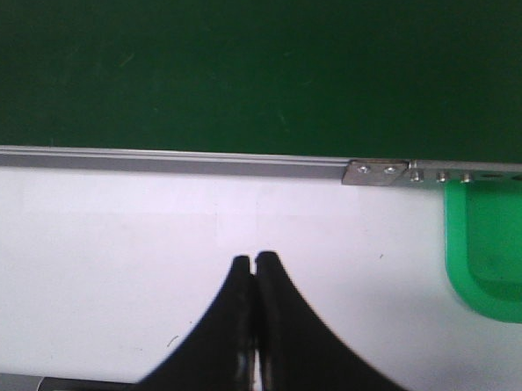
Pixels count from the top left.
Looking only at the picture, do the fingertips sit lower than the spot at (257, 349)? no
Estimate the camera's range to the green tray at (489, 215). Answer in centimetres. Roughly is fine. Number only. 31
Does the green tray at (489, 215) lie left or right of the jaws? right
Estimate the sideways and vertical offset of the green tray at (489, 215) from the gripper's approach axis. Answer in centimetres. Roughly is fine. right: 16 and down: 7
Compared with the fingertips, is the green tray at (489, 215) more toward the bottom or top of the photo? top
